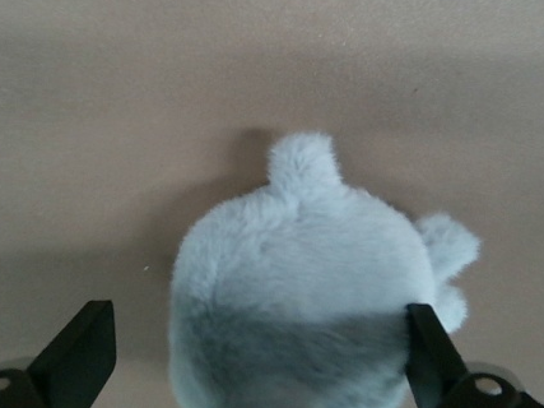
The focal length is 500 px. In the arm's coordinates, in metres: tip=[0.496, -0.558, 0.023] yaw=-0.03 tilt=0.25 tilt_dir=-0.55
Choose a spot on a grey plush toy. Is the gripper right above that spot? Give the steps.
Grey plush toy: at (306, 311)
Spot straight below the gripper: (259, 331)
Offset right in the image ≈ 0.010 m
Offset up in the image ≈ 0.019 m
Image right, in the arm's axes = (cos(yaw), sin(yaw)) = (cos(-0.03), sin(-0.03)) = (1.000, -0.030)
Image up, in the arm's axes = (-sin(yaw), cos(yaw)) = (0.030, 1.000)
Move = offset right * image right + offset up * image up = 0.010 * (1.000, -0.030) + 0.019 * (0.030, 1.000) = (0.011, 0.019) m
New position = tip + move = (0.496, -0.558) + (0.011, 0.019) = (0.507, -0.539) m
Distance to move = sqrt(0.011^2 + 0.019^2) = 0.022 m
Lined up (within 0.02 m)? 0.022 >= 0.02, so no
